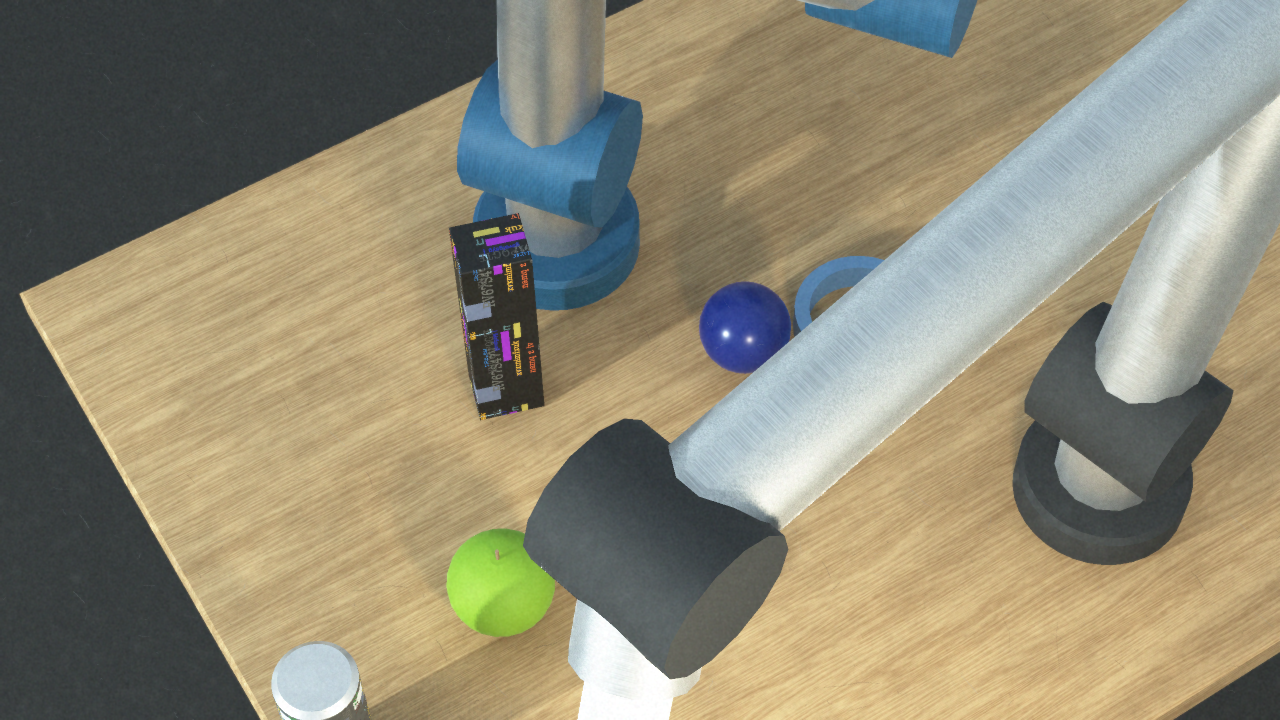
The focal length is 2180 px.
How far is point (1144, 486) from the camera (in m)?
1.40
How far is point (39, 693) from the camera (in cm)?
243.9
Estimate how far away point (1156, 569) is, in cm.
150.3
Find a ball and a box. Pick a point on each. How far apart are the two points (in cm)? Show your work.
Ball: pixel (744, 326), depth ≈ 154.5 cm
Box: pixel (498, 315), depth ≈ 147.3 cm
Gap across the image ≈ 17.0 cm
Depth gap = 154.5 − 147.3 = 7.2 cm
Distance = √(gap across the image² + depth gap²) = √(17.0² + 7.2²) = 18.5 cm
